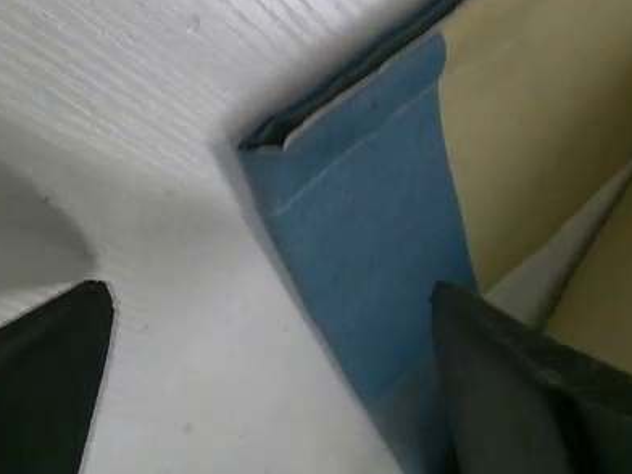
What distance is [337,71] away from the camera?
0.167 metres

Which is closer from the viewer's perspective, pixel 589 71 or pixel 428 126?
pixel 428 126

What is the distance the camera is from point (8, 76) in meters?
0.122

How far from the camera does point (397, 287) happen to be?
22.1 centimetres

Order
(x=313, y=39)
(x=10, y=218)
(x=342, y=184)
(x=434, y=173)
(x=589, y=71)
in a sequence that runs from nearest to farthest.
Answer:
(x=10, y=218) < (x=313, y=39) < (x=342, y=184) < (x=434, y=173) < (x=589, y=71)

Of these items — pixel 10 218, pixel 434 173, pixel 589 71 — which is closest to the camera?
pixel 10 218

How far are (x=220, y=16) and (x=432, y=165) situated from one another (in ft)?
0.289

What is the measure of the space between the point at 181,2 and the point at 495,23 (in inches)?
3.91

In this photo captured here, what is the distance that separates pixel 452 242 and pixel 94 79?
139 millimetres

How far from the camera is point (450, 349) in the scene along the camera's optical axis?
0.132 meters

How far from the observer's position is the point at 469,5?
17.9cm

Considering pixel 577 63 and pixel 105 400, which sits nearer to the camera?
pixel 105 400

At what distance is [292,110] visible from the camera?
16.4 centimetres

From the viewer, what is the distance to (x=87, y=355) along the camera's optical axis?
0.128 m

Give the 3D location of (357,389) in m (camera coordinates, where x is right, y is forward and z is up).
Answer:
(0.015, 0.240, -0.057)

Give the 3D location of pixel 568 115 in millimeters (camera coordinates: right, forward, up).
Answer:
(91, 230, 44)

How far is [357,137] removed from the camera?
0.580 feet

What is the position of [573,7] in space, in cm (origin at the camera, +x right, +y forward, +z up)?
(8.4, 20.6, 7.5)

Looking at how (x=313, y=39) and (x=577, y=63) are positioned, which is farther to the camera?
(x=577, y=63)

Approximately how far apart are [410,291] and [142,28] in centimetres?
13.3

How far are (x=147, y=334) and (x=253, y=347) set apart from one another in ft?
0.126

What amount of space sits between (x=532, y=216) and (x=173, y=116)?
0.157 meters

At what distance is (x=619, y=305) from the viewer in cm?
24.9
